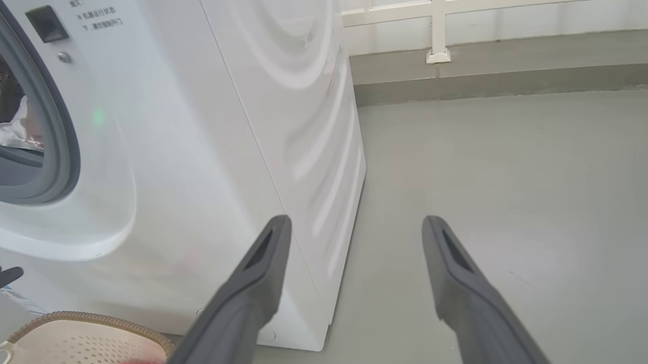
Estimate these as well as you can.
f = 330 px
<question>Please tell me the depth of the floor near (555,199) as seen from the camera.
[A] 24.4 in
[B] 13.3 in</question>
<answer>[A]</answer>
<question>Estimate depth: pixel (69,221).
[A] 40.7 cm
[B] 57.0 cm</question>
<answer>[A]</answer>
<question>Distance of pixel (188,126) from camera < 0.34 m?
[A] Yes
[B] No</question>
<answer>[A]</answer>
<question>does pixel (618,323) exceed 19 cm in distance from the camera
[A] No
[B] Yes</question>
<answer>[B]</answer>
